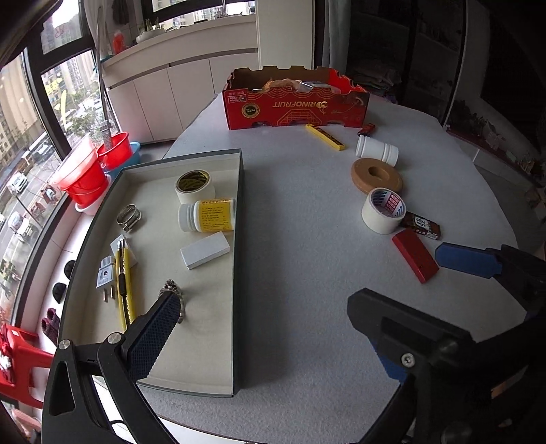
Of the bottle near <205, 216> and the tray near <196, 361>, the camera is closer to the tray.
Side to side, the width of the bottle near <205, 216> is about 33 millimeters.
